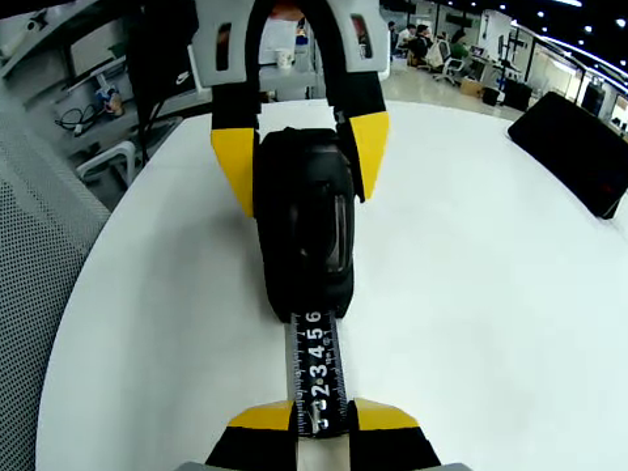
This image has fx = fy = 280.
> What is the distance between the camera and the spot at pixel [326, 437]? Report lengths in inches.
3.9 inches
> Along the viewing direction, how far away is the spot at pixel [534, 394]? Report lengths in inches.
4.1 inches
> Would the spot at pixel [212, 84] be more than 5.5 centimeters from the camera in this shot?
yes
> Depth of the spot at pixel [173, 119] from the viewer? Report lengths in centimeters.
130.7 centimeters
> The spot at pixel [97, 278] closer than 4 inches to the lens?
no
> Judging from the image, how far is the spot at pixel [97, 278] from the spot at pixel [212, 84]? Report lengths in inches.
7.0 inches
